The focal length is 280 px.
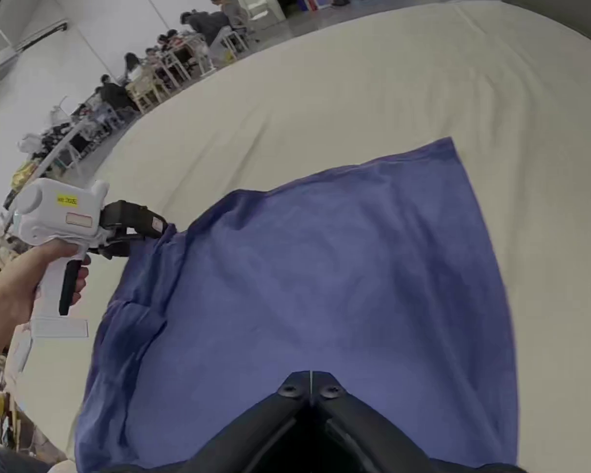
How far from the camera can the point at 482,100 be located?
307 millimetres

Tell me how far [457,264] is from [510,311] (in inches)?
2.33

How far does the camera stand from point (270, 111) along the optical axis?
0.527m

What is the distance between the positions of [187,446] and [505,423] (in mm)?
271

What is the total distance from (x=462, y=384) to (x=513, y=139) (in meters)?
0.281

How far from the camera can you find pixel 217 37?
357.1cm

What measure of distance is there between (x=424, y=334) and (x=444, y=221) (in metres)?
0.108

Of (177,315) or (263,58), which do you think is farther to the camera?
(263,58)

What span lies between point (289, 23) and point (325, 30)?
17.139 ft

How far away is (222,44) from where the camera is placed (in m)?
3.814

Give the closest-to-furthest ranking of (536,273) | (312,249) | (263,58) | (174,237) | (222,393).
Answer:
(536,273) < (222,393) < (312,249) < (174,237) < (263,58)

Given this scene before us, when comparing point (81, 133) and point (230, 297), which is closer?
point (230, 297)

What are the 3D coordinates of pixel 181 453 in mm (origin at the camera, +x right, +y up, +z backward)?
(-114, -206, -196)

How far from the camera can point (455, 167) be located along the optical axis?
260 millimetres

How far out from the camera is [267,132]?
18.59 inches

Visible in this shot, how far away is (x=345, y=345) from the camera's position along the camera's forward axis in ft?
0.673

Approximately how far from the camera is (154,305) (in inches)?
12.60

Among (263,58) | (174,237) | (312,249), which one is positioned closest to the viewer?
(312,249)

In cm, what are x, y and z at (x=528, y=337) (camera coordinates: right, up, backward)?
(17.0, -7.2, -14.4)

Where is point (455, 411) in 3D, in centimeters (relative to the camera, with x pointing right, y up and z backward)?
(10.9, -11.9, -14.1)

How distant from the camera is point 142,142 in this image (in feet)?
2.997

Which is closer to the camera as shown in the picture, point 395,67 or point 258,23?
point 395,67

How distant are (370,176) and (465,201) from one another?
0.109 meters
